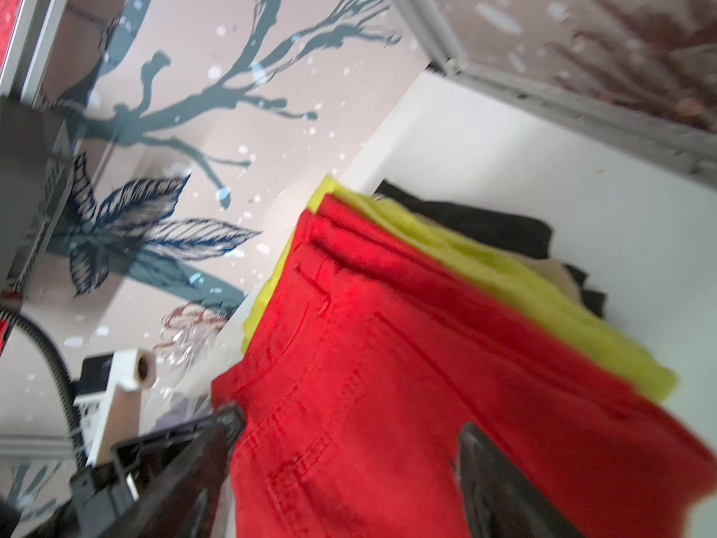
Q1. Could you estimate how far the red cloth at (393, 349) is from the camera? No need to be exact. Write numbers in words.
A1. One hundred ninety-one millimetres

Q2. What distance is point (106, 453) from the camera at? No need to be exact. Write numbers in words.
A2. Two hundred nine millimetres

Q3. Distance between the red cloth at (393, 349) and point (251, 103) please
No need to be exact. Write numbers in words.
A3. Four hundred sixty-three millimetres

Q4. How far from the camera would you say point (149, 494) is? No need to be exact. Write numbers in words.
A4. Sixty-three millimetres

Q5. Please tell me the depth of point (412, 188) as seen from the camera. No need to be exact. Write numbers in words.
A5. Four hundred fifteen millimetres

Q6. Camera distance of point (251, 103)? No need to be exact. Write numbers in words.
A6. Four hundred eighty-two millimetres

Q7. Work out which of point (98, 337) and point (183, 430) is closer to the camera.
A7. Point (183, 430)

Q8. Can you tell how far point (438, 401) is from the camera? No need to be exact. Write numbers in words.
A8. One hundred sixty-eight millimetres

